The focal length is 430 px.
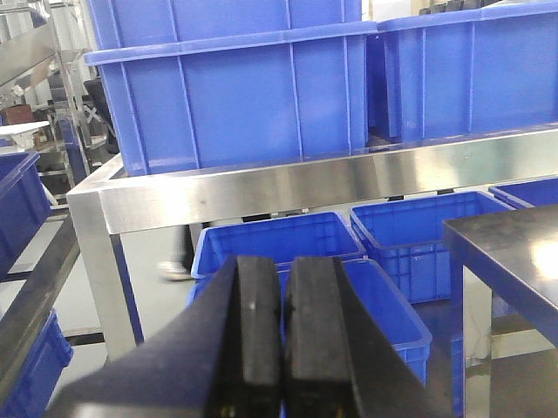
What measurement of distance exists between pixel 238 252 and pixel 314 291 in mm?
1215

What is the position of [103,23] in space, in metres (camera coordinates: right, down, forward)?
(-0.197, -0.195, 0.508)

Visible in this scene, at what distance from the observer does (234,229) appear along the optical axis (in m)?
1.29

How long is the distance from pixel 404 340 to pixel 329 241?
551mm

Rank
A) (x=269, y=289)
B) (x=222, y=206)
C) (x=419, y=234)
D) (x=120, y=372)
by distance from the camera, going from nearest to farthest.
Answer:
(x=120, y=372) → (x=269, y=289) → (x=222, y=206) → (x=419, y=234)

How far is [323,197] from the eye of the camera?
532 millimetres

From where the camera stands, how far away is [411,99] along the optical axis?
1.894 ft

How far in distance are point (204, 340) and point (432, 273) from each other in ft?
3.61

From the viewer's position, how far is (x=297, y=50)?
529 millimetres

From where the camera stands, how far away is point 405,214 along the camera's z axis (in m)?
1.34

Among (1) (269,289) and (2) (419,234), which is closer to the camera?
(1) (269,289)

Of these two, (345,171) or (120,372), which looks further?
(345,171)

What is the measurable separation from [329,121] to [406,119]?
0.369ft

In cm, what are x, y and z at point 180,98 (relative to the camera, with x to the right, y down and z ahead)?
(-11.3, -11.3, 53.8)

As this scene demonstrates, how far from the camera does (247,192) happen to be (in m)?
0.52

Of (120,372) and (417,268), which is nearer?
(120,372)

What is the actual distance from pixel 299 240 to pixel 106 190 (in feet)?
2.85

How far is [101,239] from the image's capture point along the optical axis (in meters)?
0.52

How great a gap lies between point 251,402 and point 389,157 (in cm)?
47.6

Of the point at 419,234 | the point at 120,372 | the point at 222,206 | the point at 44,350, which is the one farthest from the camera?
the point at 419,234

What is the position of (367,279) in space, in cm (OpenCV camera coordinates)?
(21.8, 20.6, 97.6)

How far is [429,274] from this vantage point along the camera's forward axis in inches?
42.44

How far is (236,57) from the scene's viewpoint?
1.729 feet
